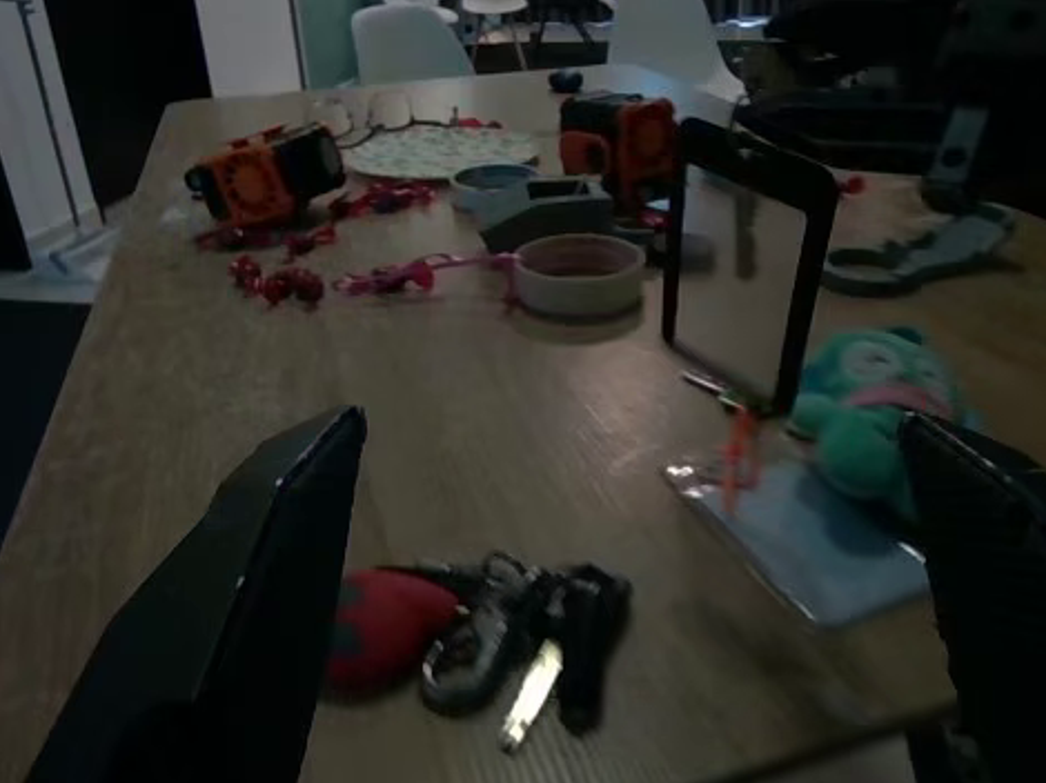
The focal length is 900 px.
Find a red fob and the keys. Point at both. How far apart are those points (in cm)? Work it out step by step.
Red fob: pixel (379, 619), depth ≈ 29.1 cm
Keys: pixel (519, 615), depth ≈ 30.1 cm
Difference in the image plane ≈ 4.5 cm
Depth difference = 30.1 - 29.1 = 1.0 cm
Total distance = √(difference in the image plane² + depth difference²) = √(4.5² + 1.0²) = 4.6 cm
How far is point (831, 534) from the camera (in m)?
0.350
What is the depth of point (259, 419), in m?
0.429
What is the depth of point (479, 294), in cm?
56.3
